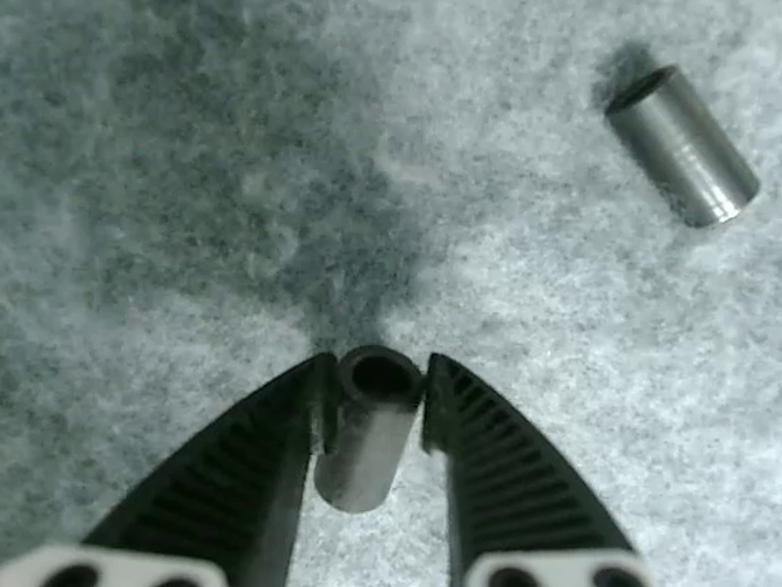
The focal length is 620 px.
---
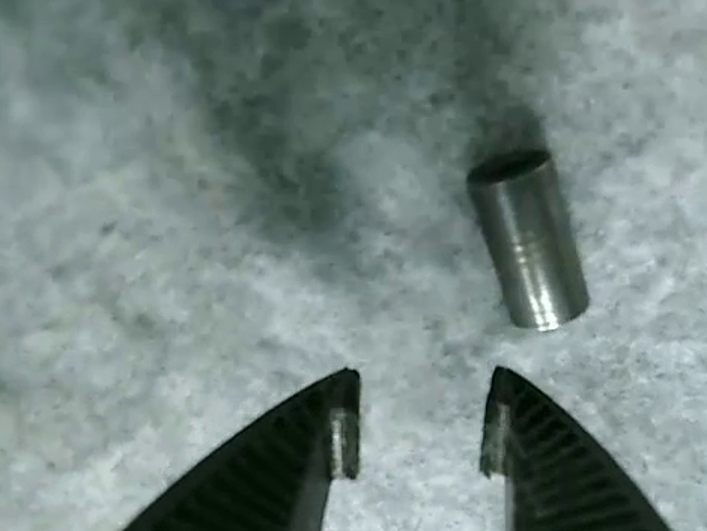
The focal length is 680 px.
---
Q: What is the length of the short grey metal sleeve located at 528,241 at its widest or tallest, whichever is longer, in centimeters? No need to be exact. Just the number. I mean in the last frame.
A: 4
